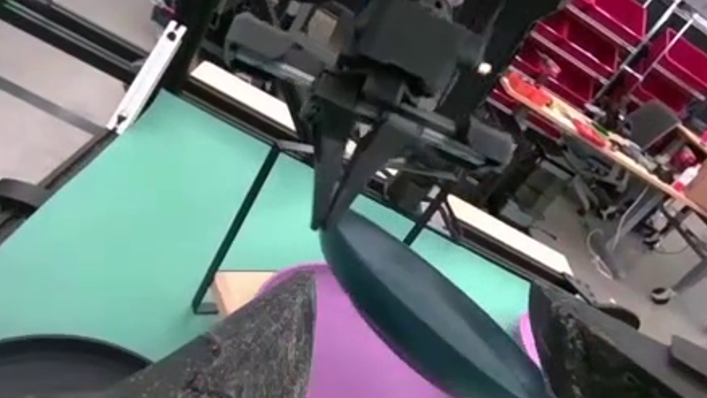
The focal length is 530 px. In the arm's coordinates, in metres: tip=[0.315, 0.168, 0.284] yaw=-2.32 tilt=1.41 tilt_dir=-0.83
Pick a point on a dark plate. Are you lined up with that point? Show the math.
Dark plate: at (36, 364)
Where the gripper would land, going straight down: below the picture
Offset right in the picture ≈ -0.112 m
Offset up in the picture ≈ 0.144 m
Picture right, in the arm's axes = (cos(yaw), sin(yaw)) = (cos(-2.32), sin(-2.32)) = (-0.681, -0.732)
Picture up, in the arm's axes = (-sin(yaw), cos(yaw)) = (0.732, -0.681)
Move = offset right × picture right + offset up × picture up = -0.112 × (-0.681, -0.732) + 0.144 × (0.732, -0.681) = (0.182, -0.016) m
Goal = tip + move = (0.315, 0.168) + (0.182, -0.016) = (0.497, 0.152) m
Length of the move = √(0.182² + (-0.016)²) = 0.183 m
Lined up (within 0.02 m)? 0.183 ≥ 0.02, so no
